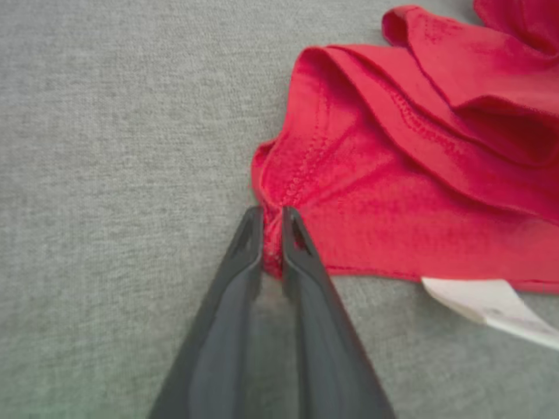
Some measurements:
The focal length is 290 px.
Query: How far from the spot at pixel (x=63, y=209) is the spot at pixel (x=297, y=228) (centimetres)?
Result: ~6.8 cm
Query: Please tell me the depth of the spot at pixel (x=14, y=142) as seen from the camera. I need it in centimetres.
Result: 8.2 cm.
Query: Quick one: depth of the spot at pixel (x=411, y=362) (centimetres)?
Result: 8.4 cm, roughly.
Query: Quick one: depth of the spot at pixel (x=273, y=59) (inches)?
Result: It's roughly 4.8 in from the lens.
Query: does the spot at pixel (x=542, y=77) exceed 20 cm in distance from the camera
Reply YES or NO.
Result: NO
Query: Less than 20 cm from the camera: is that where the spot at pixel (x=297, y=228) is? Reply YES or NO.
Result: YES
